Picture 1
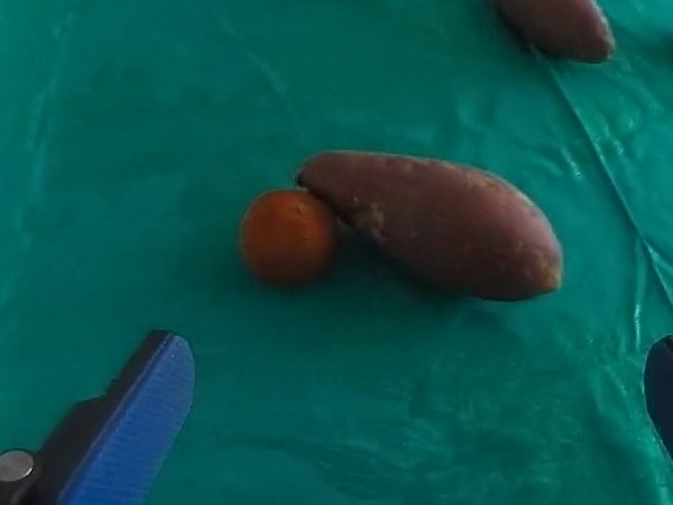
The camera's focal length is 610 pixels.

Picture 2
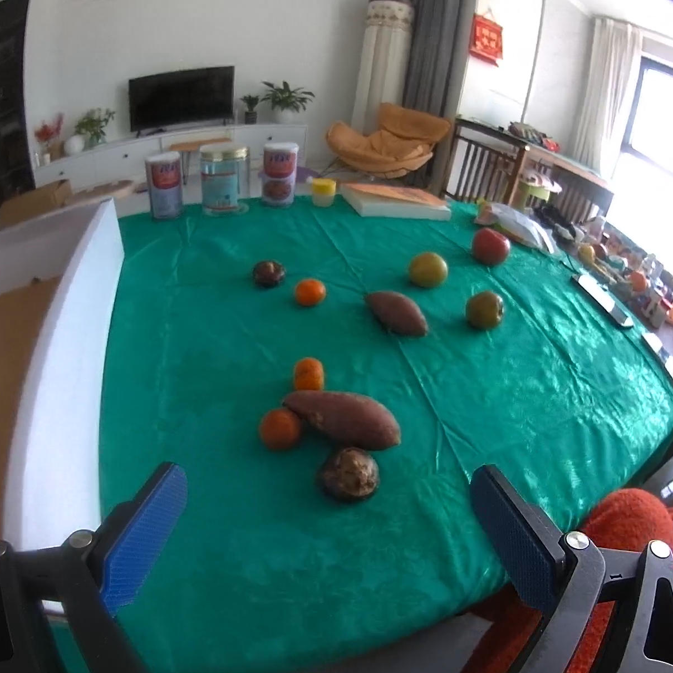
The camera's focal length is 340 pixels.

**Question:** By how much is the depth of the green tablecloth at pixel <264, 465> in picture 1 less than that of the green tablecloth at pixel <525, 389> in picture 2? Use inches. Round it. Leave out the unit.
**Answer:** 7

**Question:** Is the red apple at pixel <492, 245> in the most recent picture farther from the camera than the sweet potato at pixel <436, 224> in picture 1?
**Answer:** Yep.

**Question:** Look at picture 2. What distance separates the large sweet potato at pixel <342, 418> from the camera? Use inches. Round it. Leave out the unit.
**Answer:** 10

